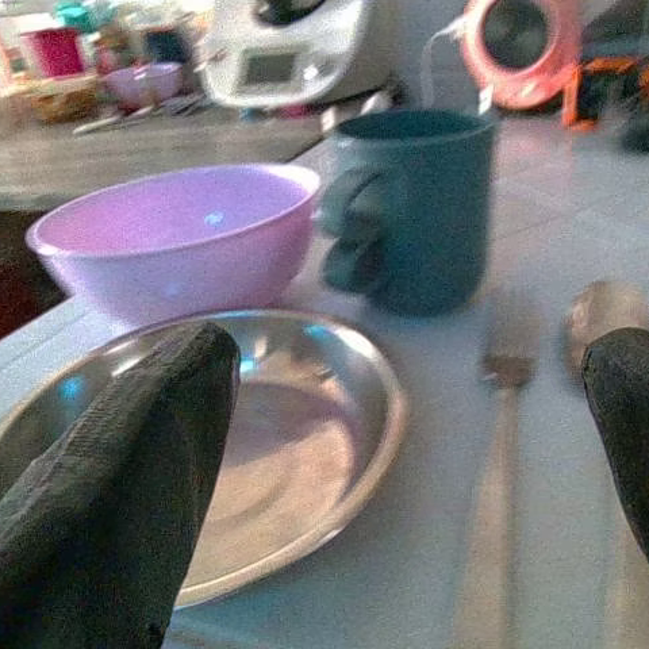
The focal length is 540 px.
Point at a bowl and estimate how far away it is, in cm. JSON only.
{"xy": [135, 91], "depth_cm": 95.9}
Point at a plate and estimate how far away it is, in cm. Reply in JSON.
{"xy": [315, 433], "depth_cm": 19.8}
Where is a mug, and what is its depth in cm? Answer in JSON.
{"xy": [406, 206], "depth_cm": 22.6}
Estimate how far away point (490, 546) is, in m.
0.157
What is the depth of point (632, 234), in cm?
34.2
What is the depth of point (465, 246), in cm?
24.6
